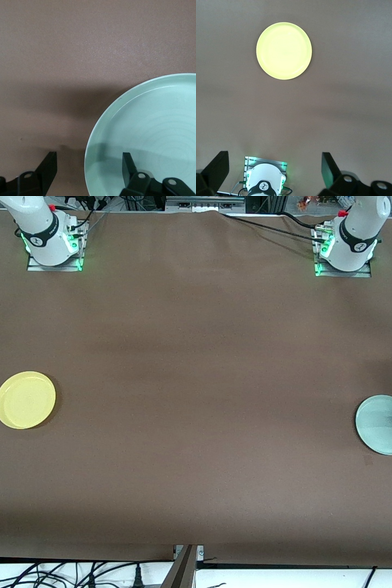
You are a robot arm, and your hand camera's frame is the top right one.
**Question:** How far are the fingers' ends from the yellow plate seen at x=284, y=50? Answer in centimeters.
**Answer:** Approximately 43.3 cm.

